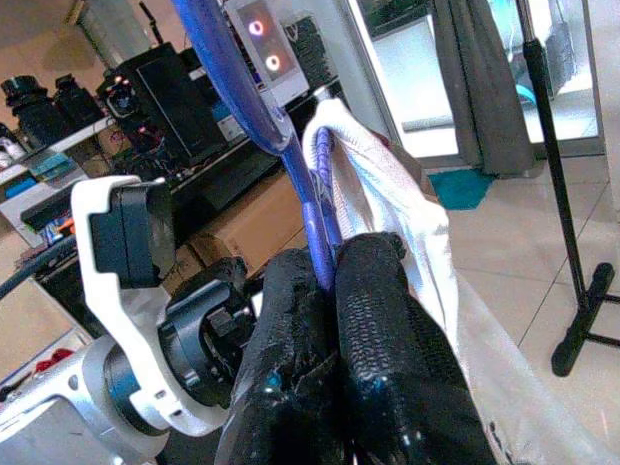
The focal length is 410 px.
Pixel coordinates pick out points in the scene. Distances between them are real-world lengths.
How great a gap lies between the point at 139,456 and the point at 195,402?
41mm

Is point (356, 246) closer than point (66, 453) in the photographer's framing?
Yes

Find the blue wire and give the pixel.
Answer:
[314, 208]

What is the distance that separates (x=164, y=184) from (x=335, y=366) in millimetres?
138

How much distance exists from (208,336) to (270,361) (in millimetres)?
109

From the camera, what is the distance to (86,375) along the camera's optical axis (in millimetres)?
167

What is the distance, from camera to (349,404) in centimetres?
6.1

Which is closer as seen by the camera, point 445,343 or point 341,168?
point 445,343

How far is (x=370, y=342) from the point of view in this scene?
61 millimetres

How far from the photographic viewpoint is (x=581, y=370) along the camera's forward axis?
0.93 m

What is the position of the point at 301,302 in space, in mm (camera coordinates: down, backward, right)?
(12, -71, -1)

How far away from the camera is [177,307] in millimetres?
169

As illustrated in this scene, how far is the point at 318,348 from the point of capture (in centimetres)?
6.4

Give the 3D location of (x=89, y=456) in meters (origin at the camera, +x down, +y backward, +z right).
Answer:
(0.094, -0.171, -0.093)

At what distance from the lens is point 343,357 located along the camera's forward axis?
6.3 cm

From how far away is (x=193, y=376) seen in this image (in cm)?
16.3

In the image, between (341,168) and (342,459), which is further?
(341,168)
